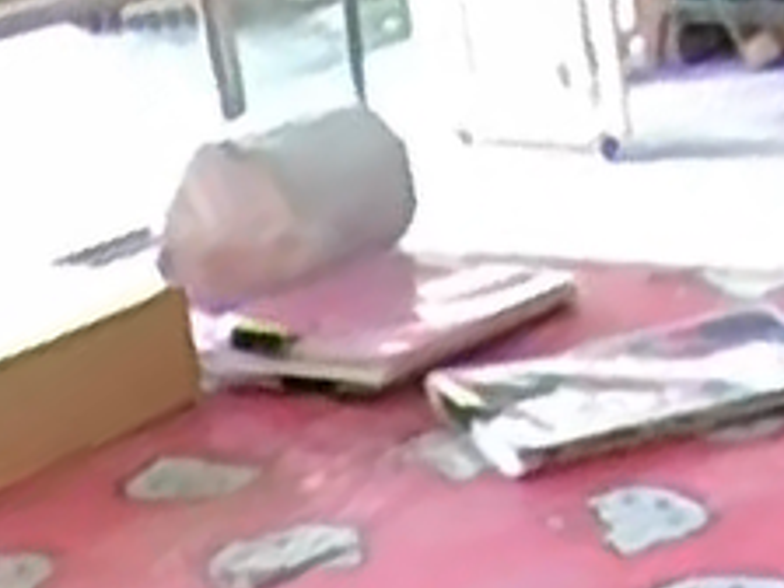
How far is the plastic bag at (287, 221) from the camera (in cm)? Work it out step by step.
Endpoints: (158, 246), (411, 162)
Actual size ≈ 18.0 cm
Size in pixels = √((411 − 158)² + (246 − 162)²) = 267 px
Focal length ≈ 2240 px
Depth = focal length × actual size / size in pixels = 2240 × 18.0 / 267 = 151.0 cm
